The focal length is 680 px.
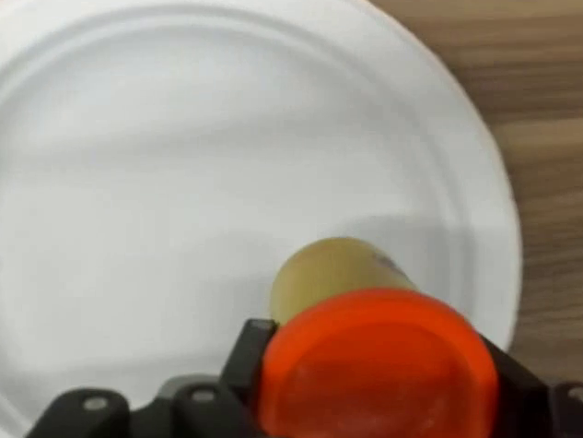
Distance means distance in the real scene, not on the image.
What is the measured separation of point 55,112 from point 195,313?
0.09 m

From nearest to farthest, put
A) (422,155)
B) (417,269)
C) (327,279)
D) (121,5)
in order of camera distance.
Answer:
1. (327,279)
2. (121,5)
3. (422,155)
4. (417,269)

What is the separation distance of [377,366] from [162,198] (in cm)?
12.3

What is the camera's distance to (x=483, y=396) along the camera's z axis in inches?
5.46

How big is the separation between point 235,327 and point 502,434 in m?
0.13

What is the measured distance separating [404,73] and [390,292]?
3.81 inches

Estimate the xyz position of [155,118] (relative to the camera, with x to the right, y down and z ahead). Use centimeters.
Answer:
(-4.6, -3.4, 22.6)

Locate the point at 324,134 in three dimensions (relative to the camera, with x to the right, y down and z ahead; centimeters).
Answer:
(1.1, -2.8, 22.9)

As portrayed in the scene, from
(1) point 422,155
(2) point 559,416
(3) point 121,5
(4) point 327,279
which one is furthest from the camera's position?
(1) point 422,155

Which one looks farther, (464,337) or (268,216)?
(268,216)

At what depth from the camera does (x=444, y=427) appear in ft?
0.46

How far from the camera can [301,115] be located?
22.6 centimetres

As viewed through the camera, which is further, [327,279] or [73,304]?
[73,304]

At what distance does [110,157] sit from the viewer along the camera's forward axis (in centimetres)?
23.0

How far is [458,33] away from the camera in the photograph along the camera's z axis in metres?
0.22

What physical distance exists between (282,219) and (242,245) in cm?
1.8

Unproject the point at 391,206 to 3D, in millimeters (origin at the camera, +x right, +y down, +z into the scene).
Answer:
(34, -4, 238)

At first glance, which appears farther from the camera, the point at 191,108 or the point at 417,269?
the point at 417,269

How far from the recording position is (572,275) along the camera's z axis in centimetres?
25.1

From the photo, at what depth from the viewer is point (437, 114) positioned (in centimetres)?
21.7

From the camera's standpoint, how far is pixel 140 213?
238 mm

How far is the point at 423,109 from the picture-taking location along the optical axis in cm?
21.6

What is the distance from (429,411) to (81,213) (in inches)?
5.83
